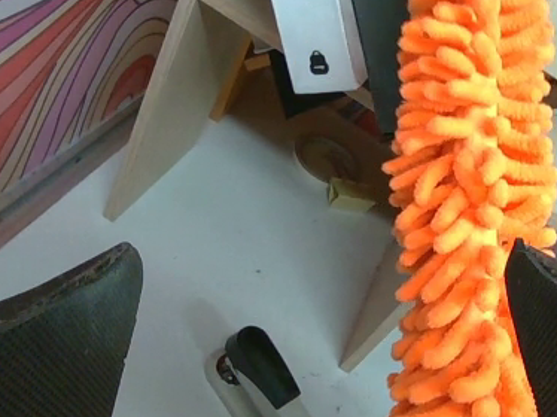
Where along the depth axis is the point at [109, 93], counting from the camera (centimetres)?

64.2 centimetres.

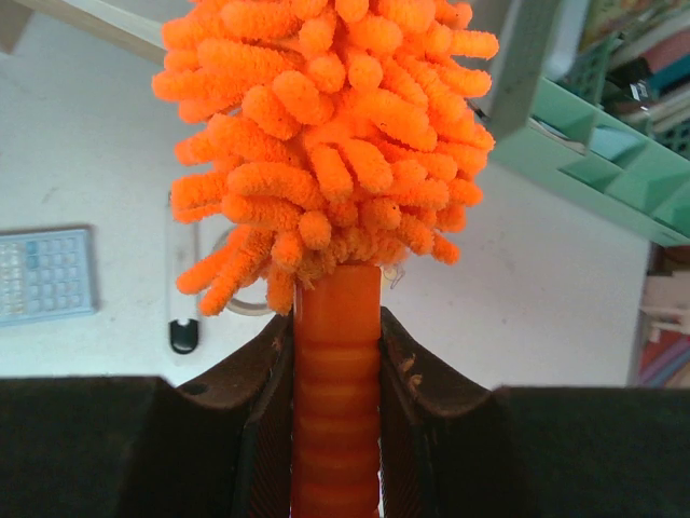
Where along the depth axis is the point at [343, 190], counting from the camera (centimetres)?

9.6 centimetres.

